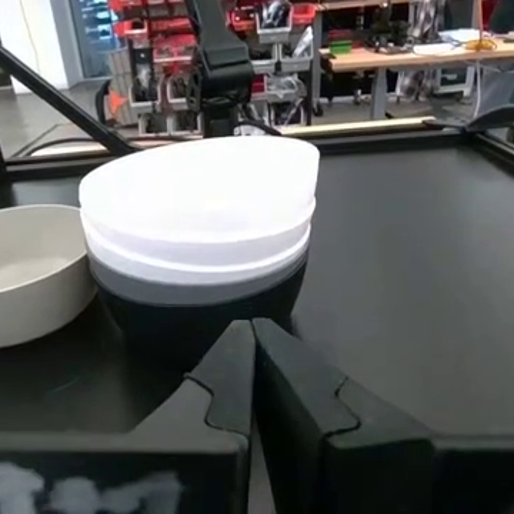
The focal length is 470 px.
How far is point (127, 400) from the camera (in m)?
0.294
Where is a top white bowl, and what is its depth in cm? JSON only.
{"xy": [252, 172], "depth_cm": 34.3}
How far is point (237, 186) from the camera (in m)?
0.349
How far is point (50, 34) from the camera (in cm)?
461.1
